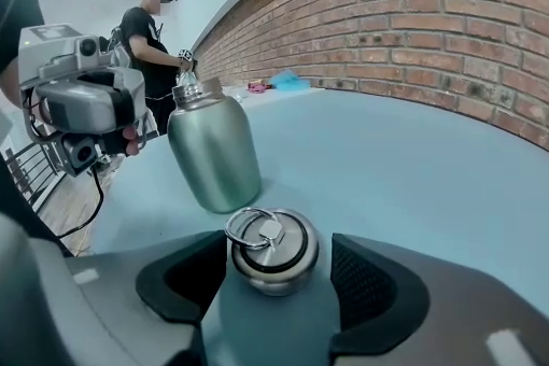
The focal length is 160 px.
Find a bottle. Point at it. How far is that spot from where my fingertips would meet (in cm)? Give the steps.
Where the fingertips would meet: pixel (268, 238), depth ≈ 10.7 cm
Bottle: pixel (210, 138), depth ≈ 12.4 cm
Forward = object depth − fingertip depth = 12.4 − 10.7 = 1.7 cm
Right of the fingertips ≈ -4.7 cm
Down from the fingertips ≈ -7.2 cm
Straight-line distance = √(forward² + right² + down²) = √(1.7² + (-4.7)² + (-7.2)²) = 8.8 cm
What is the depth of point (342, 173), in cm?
18.9
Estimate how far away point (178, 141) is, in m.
0.122
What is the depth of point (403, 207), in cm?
13.0
